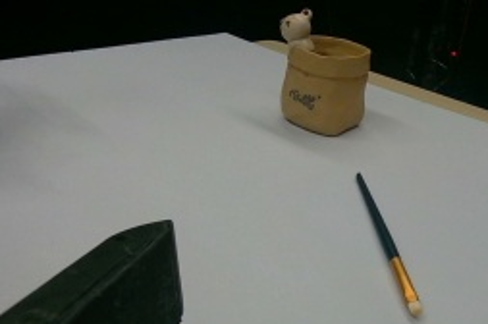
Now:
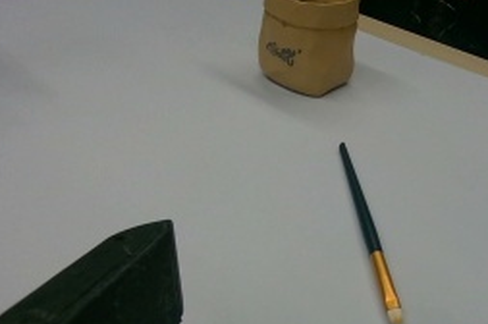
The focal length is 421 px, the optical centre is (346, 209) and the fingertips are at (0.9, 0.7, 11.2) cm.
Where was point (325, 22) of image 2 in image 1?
[341, 72]
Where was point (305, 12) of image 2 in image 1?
[325, 64]
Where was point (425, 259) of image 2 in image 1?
[437, 264]
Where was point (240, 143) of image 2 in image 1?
[268, 173]
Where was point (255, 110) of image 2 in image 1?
[279, 147]
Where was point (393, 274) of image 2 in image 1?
[410, 274]
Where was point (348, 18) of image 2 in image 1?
[360, 69]
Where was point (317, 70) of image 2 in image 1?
[334, 113]
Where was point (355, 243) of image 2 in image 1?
[375, 251]
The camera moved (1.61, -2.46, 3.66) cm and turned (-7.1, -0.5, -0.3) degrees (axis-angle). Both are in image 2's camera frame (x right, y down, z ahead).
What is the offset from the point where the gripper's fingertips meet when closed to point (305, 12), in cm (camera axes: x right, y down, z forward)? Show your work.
Match in image 1: (325, 64)
Lens distortion: small
Corrected for the turn = (325, 64) rotated by (7.1, 0.5, 0.3) degrees = (329, 3)
Disparity in x = 329 − 305 = 24 px
Pixels from centre = 329 − 346 = -17 px
Depth = (focal length × move right − pixels from centre × move ahead) ÷ disparity = (421 × 1.61 − (-17) × 3.66) ÷ 24 = (677.81 − (-62.22)) ÷ 24 = 740.03 ÷ 24 = 30.8 cm
Right of the camera = (x − centre x) × depth ÷ focal length = (305 − 346) × 30.8 ÷ 421 = -3.0 cm
Down from the camera = (y − centre y) × depth ÷ focal length = (12 − 209) × 30.8 ÷ 421 = -14.4 cm
From the fingertips = (right, down, depth) − fingertips = (-3.0, -14.4, 30.8) − (0.9, 0.7, 11.2) = (-3.9, -15.1, 19.6) cm
Would the fingertips close on that exact spot? no
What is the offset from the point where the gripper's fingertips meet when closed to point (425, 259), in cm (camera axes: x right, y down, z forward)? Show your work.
Match in image 1: (437, 264)
Lens distortion: small
Corrected for the turn = (437, 264) rotated by (7.1, 0.5, 0.3) degrees = (440, 212)
Disparity in y = 212 − 259 = -47 px
Pixels from centre = 212 − 209 = 3 px
Depth = (focal length × move down − pixels from centre × move ahead) ÷ disparity = (421 × (-2.46) − 3 × 3.66) ÷ (-47) = (-1035.66 − 10.98) ÷ (-47) = -1046.64 ÷ (-47) = 22.3 cm
Right of the camera = (x − centre x) × depth ÷ focal length = (425 − 346) × 22.3 ÷ 421 = 4.2 cm
Down from the camera = (y − centre y) × depth ÷ focal length = (259 − 209) × 22.3 ÷ 421 = 2.6 cm
From the fingertips = (right, down, depth) − fingertips = (4.2, 2.6, 22.3) − (0.9, 0.7, 11.2) = (3.3, 1.9, 11.1) cm
Would the fingertips close on that exact spot? no
